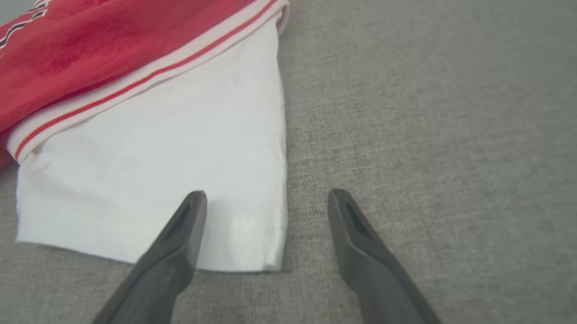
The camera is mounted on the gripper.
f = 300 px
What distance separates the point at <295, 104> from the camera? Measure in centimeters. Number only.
11.6
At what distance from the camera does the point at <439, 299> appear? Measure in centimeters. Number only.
7.5
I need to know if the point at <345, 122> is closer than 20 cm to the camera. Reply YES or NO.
YES.
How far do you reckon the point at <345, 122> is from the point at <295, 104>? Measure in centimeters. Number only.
2.1
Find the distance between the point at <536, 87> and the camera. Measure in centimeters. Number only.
9.4
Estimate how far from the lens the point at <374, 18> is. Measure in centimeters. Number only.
13.1
